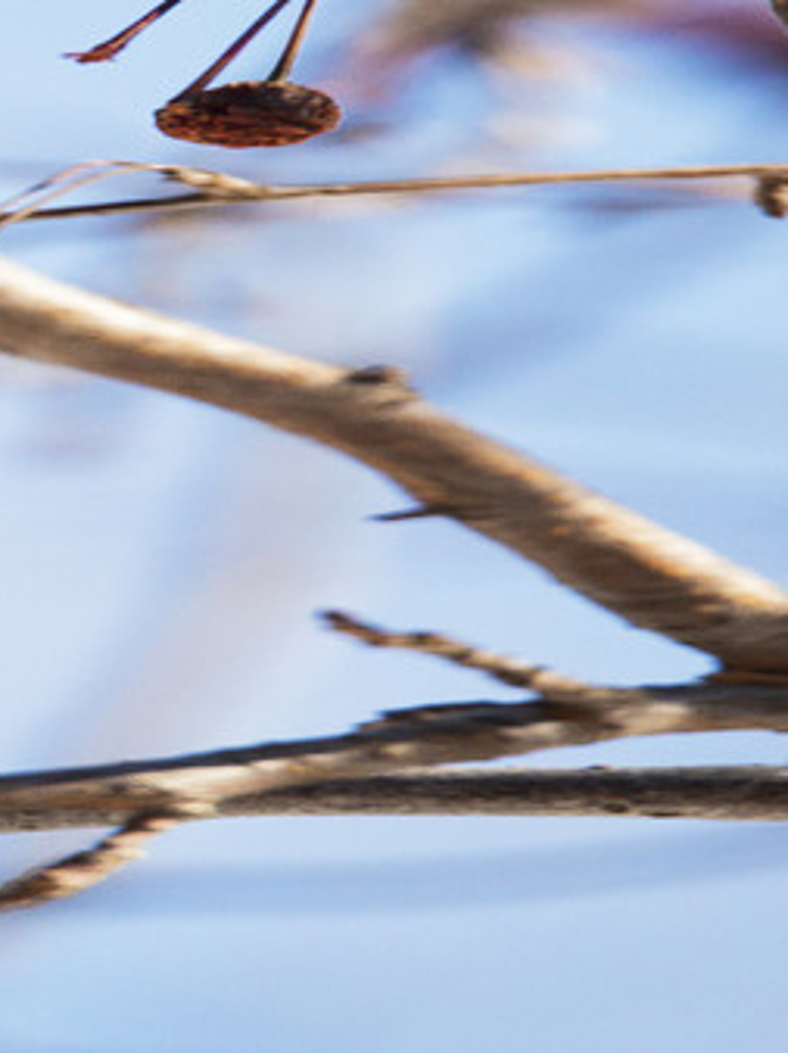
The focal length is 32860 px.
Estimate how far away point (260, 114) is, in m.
4.001
